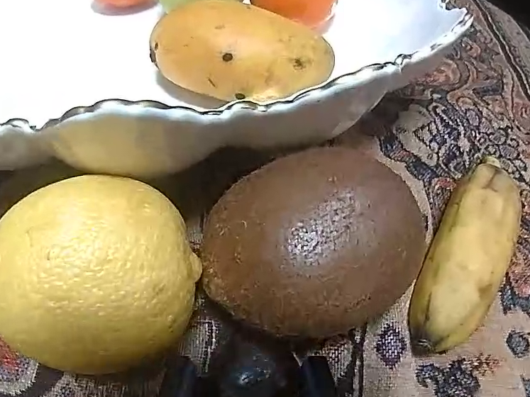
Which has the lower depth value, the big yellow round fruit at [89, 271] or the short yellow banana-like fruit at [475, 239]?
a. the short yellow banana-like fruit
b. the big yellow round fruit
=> b
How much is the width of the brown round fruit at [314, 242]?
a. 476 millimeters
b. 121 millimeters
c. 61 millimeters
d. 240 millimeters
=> c
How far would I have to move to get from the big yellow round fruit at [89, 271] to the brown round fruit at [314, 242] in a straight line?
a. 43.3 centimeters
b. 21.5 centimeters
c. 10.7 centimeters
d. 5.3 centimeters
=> d
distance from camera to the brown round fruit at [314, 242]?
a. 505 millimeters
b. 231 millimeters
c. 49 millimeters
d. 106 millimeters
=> d
